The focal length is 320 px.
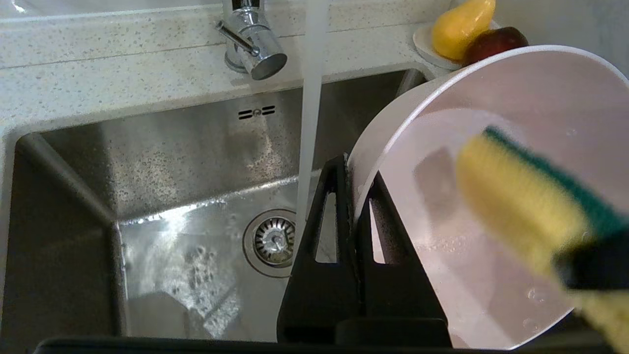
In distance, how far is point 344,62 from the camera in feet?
1.440

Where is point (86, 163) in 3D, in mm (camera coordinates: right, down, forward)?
(-275, -21, 381)

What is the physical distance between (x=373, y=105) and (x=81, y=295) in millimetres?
463

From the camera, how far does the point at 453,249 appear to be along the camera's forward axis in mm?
199

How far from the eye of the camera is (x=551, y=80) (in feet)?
0.474

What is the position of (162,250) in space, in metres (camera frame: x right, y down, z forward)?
(-0.233, 0.106, 0.487)

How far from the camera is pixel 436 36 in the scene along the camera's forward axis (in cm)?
45.8

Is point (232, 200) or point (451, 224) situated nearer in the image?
point (451, 224)

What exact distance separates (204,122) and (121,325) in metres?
0.299

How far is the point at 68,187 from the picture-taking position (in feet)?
1.266

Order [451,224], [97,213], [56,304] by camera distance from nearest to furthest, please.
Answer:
[451,224] < [56,304] < [97,213]

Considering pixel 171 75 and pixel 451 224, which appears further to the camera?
pixel 171 75

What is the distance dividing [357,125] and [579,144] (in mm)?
373

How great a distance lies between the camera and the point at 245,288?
47.8 cm

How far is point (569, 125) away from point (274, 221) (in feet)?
1.410

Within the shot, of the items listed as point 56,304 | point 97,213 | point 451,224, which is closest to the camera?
point 451,224

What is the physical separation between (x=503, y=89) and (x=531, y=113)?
0.093 feet

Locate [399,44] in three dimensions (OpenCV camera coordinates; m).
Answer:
(0.127, -0.206, 0.479)

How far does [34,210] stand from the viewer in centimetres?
32.1

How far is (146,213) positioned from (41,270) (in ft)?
0.639

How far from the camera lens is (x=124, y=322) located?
17.12 inches

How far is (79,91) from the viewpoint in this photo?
0.346 metres
